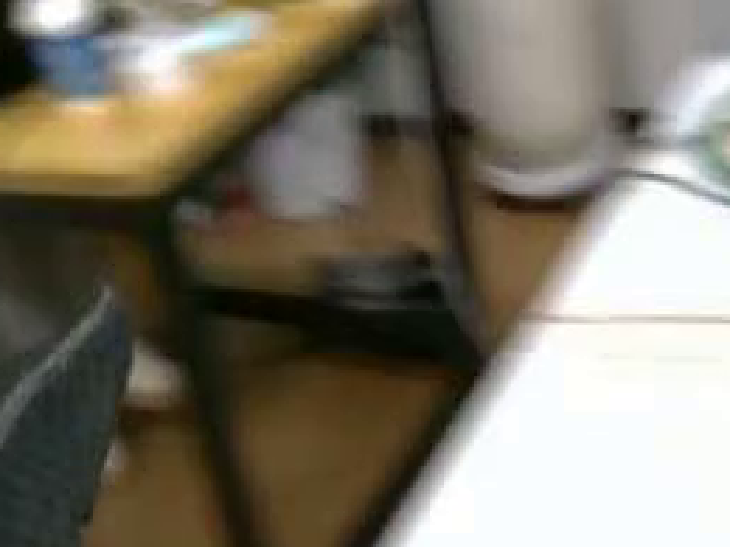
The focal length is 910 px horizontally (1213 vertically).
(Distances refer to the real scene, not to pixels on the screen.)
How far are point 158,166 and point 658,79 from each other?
6.005ft

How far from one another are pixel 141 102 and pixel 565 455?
101.0 centimetres

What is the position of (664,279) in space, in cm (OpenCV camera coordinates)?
(20.6, 0.3, 60.9)

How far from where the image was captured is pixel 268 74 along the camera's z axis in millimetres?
1332

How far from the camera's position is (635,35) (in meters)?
2.588

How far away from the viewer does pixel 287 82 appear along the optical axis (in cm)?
135.9

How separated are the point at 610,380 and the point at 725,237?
0.493 feet

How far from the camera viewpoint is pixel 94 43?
1.410 m

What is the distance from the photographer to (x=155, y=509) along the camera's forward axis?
6.564 feet

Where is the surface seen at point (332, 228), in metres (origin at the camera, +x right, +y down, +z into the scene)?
(-0.087, -0.100, 2.761)

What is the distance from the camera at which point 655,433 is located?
1.638 ft

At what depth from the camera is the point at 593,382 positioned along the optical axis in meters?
0.549

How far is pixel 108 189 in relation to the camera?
1.194m

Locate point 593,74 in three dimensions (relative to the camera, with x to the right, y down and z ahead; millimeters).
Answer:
(616, -397, 2401)

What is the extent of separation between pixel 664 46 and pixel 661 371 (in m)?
2.189

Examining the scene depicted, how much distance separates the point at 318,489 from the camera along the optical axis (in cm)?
198.0

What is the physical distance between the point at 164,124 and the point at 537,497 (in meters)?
0.897
